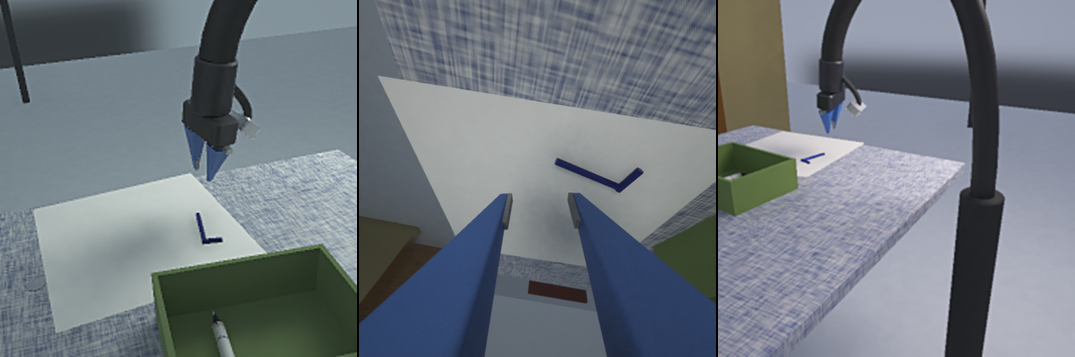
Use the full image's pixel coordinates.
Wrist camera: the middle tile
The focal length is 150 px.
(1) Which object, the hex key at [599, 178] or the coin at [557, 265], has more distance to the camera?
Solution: The coin.
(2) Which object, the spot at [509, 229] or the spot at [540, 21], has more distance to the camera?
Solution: The spot at [509, 229].
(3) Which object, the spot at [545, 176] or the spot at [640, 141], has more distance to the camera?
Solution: The spot at [545, 176].
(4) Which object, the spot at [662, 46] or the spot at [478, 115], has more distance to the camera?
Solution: The spot at [478, 115].
